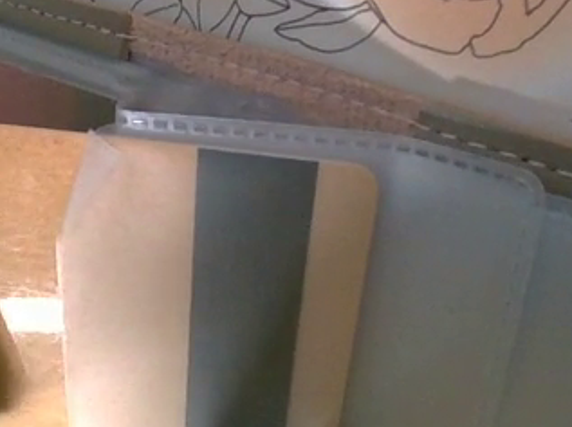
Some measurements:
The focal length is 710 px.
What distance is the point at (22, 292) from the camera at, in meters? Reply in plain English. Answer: Looking through the camera, the point at (22, 292) is about 0.089m away.
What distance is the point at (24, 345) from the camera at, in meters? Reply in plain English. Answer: Looking through the camera, the point at (24, 345) is about 0.092m away.
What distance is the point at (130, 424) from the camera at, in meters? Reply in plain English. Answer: Looking through the camera, the point at (130, 424) is about 0.095m away.
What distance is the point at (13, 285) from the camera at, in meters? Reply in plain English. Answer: Looking through the camera, the point at (13, 285) is about 0.089m away.
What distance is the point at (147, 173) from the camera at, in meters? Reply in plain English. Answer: Looking through the camera, the point at (147, 173) is about 0.082m away.
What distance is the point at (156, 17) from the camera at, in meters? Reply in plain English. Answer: Looking through the camera, the point at (156, 17) is about 0.097m away.
